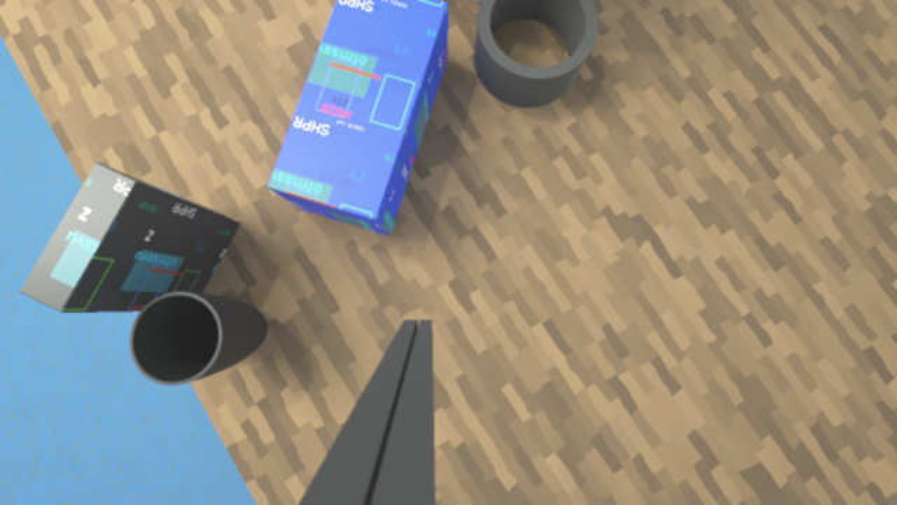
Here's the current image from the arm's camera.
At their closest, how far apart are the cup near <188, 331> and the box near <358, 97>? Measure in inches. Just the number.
3.2
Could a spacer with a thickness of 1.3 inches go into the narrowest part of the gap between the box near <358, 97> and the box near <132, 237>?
yes
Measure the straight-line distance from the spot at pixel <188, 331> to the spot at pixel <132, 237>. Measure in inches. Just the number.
3.4
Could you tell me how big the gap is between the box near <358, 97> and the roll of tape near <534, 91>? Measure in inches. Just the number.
0.9
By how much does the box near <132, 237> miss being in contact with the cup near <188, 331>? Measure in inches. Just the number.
0.7
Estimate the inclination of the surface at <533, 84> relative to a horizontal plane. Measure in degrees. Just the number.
89
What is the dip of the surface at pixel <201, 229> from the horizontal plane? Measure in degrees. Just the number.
90
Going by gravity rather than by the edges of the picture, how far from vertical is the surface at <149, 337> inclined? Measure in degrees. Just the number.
1
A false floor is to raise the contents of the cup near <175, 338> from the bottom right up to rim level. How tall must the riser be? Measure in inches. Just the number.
3.4
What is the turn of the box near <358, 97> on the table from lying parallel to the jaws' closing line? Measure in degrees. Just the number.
74
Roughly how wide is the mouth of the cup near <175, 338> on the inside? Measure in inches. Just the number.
2.1
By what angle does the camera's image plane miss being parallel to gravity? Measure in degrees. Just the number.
83
